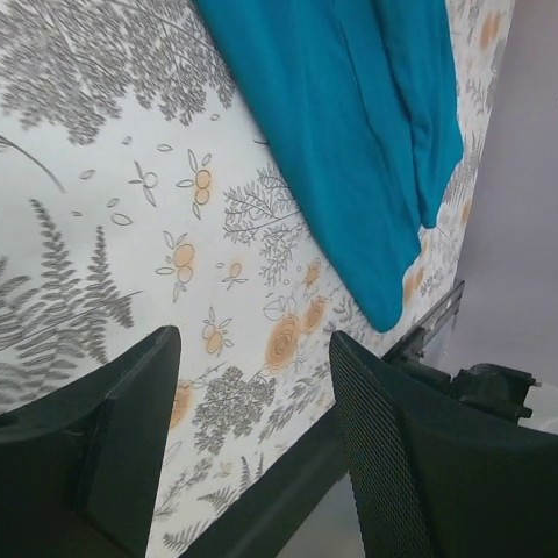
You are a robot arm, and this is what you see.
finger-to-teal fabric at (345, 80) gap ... 20.5 centimetres
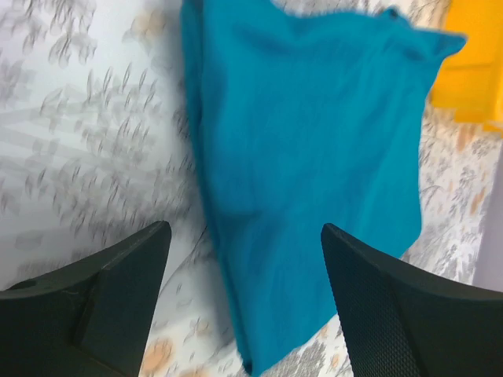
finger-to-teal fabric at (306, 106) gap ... 8.0 centimetres
